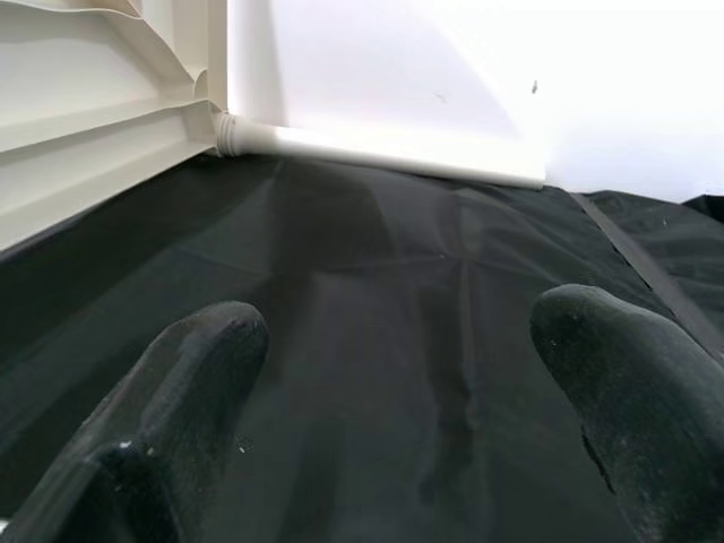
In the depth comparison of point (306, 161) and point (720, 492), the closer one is point (720, 492).
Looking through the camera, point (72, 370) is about 0.19 m away.
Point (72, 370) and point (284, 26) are 0.49 m apart.
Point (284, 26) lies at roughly 0.55 m from the camera.
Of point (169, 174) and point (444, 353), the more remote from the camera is point (169, 174).
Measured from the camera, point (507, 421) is 0.19 m away.
